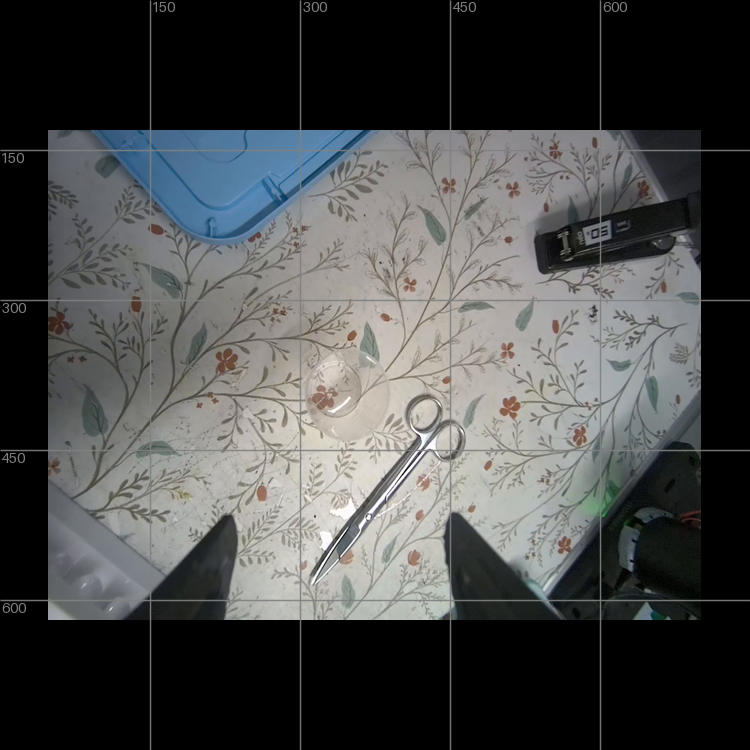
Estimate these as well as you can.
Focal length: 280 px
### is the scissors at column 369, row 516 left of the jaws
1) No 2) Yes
1) No

